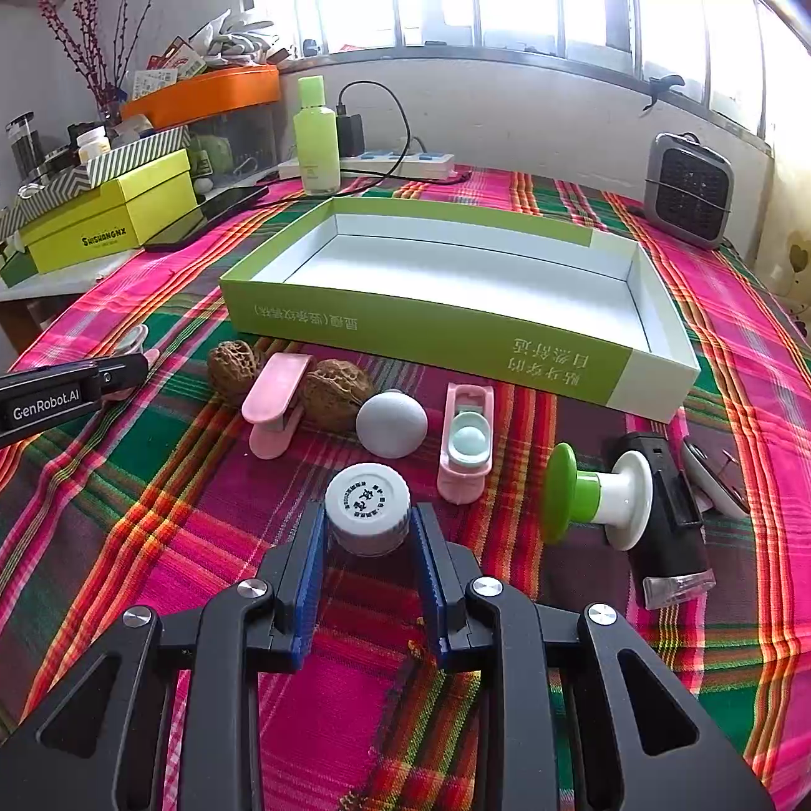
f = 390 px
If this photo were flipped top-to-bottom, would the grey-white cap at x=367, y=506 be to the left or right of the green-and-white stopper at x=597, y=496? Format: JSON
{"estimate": "left"}
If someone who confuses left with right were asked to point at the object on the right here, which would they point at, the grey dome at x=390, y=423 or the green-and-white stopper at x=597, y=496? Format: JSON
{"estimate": "the grey dome"}
